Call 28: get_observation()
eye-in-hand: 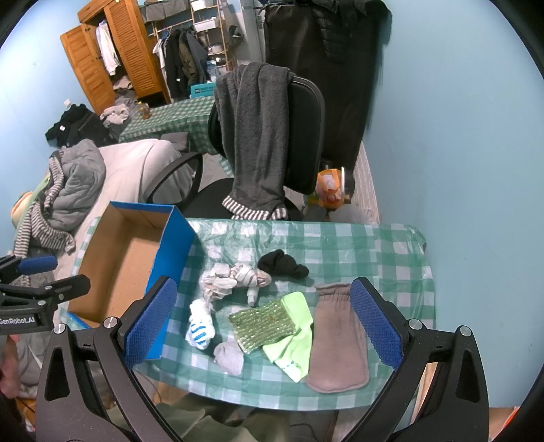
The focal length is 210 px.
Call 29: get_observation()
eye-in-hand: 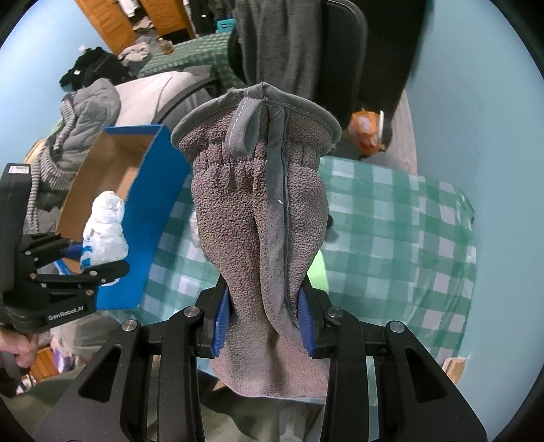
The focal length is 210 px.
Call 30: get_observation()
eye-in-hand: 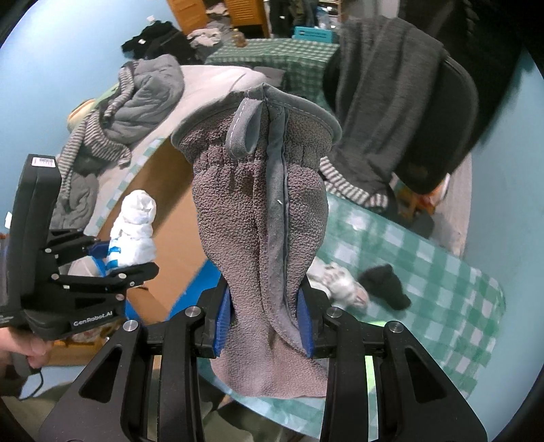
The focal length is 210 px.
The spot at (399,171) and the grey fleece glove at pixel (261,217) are 56 cm apart.
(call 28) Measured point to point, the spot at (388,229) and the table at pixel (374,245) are 6 cm apart.
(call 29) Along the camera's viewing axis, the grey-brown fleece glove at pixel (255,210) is 9 cm out.
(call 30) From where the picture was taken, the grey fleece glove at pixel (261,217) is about 9 cm away.
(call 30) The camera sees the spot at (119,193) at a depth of 47 cm.
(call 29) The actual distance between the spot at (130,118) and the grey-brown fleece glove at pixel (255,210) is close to 124 cm.
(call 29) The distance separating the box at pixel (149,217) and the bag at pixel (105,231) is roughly 15 cm.
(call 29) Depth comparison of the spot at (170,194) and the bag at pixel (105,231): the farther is the spot at (170,194).
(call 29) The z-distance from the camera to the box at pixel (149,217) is 31 cm.
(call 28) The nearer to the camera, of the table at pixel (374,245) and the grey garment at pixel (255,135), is the table.
